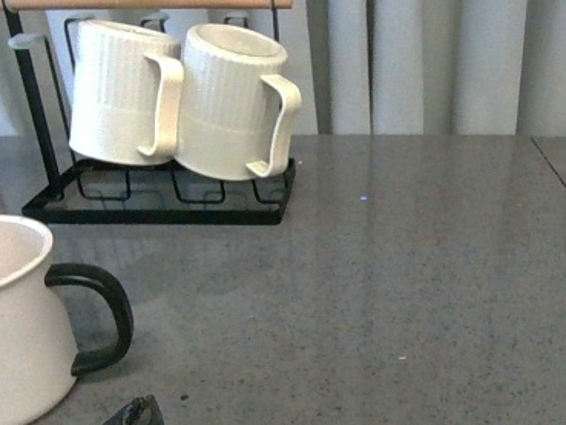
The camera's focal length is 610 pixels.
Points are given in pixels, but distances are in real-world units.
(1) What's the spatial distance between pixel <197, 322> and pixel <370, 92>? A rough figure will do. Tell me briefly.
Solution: They're about 44 centimeters apart.
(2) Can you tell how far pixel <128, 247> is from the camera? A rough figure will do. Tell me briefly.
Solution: Close to 50 centimeters.
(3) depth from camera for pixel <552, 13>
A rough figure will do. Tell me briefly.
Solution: I'd estimate 67 centimeters.
